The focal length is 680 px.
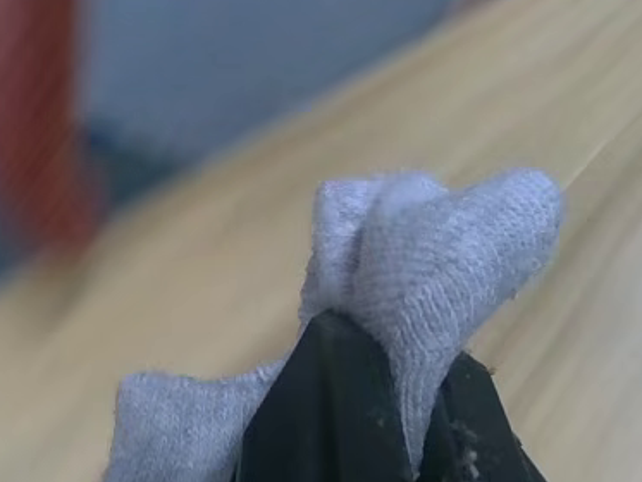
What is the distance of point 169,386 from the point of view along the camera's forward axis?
0.301 ft

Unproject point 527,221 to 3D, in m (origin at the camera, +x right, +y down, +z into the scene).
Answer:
(0.026, -0.002, 0.087)

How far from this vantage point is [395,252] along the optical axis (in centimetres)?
8.0

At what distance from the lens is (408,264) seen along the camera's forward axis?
78 mm

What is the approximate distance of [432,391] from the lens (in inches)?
2.80

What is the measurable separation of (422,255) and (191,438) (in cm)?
3.7

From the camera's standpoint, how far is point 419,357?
71 millimetres

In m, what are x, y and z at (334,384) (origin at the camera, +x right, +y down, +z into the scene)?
(0.001, 0.014, 0.066)

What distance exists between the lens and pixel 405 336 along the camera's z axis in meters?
0.072

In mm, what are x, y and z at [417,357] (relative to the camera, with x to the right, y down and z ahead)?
(10, 12, 71)

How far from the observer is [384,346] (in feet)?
0.239

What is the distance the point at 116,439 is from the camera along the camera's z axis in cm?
8.7

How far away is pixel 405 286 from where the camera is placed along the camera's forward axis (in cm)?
7.6
